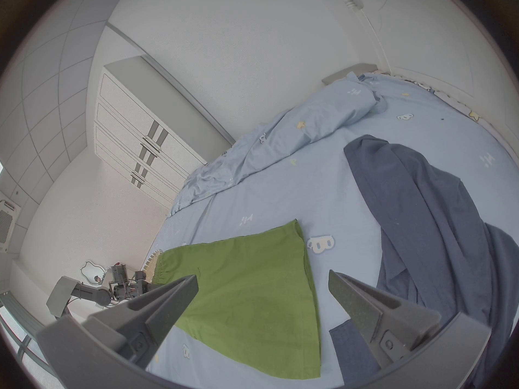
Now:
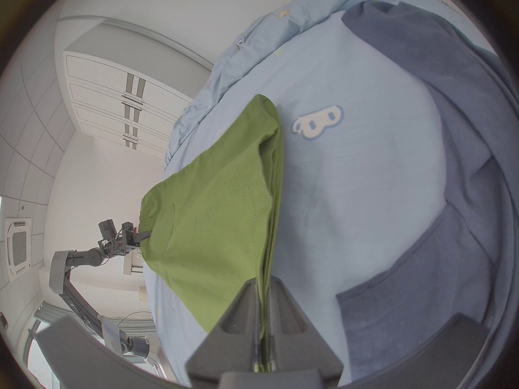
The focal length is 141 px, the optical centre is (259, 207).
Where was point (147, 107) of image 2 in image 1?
[163, 155]
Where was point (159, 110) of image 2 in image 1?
[174, 162]
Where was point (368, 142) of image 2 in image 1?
[344, 262]
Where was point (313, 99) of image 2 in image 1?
[319, 226]
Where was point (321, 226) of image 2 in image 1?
[321, 300]
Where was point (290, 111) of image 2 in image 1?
[306, 231]
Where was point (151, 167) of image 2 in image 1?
[149, 209]
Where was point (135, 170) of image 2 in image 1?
[134, 207]
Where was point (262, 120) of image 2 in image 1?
[289, 235]
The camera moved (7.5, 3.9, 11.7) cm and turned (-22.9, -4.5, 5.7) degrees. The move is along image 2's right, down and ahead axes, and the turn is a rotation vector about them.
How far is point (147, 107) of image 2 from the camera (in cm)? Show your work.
In image 1: (163, 155)
Lens distortion: too large to triangulate
Depth ≈ 95.9 cm
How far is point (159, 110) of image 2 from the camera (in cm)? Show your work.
In image 1: (174, 162)
Lens distortion: too large to triangulate
Depth ≈ 102.2 cm
